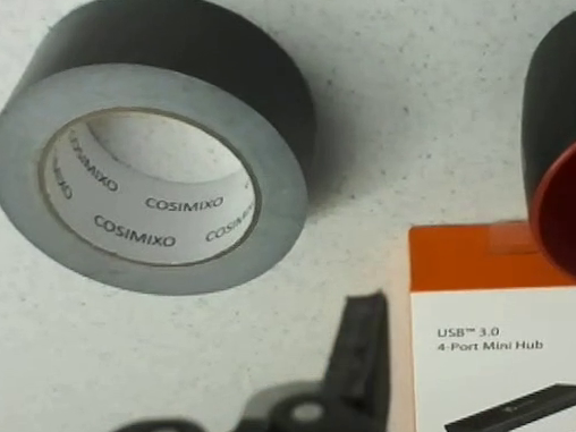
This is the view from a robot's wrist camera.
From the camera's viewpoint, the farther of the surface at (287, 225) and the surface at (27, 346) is the surface at (27, 346).
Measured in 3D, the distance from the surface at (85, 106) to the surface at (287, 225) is 3 inches.
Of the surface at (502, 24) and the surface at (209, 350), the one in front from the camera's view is the surface at (502, 24).
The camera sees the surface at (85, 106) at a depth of 12 inches.
